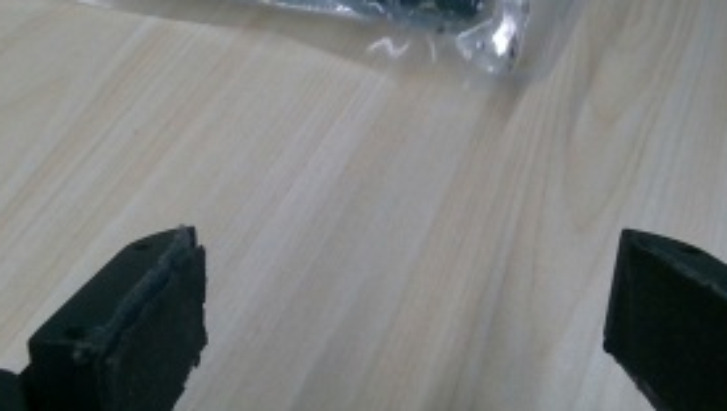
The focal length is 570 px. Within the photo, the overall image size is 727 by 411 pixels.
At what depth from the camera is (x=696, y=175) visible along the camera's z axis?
175 mm

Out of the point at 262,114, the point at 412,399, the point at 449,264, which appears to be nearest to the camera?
the point at 412,399

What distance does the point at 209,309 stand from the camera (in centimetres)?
14.6

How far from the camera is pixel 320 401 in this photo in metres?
0.134

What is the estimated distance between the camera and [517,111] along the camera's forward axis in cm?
18.7

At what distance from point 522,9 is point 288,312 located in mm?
146

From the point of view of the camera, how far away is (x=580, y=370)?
0.140 meters

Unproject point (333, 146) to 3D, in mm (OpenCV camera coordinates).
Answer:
(-9, -18, 177)

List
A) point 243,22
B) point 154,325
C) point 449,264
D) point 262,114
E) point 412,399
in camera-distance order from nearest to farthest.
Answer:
point 154,325, point 412,399, point 449,264, point 262,114, point 243,22

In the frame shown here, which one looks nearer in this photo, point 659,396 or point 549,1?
point 659,396

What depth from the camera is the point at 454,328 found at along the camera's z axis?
5.72 inches

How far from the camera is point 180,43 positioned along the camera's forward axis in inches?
7.88

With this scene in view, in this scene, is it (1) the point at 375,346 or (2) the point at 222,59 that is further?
(2) the point at 222,59

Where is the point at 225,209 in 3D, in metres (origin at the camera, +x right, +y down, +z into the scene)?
(-0.039, 0.001, 0.163)

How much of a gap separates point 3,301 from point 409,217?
0.110 metres

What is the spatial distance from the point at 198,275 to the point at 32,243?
0.090 meters

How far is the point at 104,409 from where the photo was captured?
0.064m

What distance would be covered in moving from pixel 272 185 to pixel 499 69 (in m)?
0.089

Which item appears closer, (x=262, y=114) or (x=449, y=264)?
(x=449, y=264)

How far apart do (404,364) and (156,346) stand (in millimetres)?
77

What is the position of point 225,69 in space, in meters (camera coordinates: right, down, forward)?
(-0.047, -0.046, 0.194)

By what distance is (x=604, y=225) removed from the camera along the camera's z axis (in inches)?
6.45
